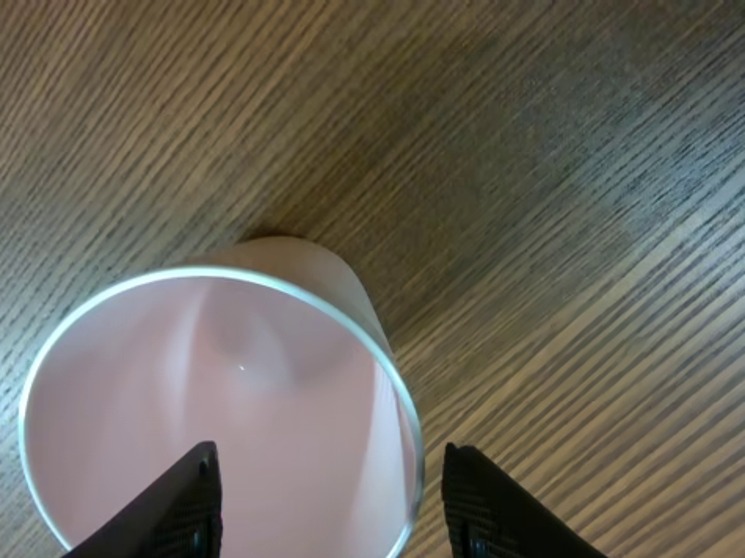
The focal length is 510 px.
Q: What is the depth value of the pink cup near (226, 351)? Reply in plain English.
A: Its depth is about 16.9 centimetres.
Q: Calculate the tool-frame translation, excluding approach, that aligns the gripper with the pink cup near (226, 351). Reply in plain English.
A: The gripper should go 4.0 centimetres left and 2.1 centimetres down.
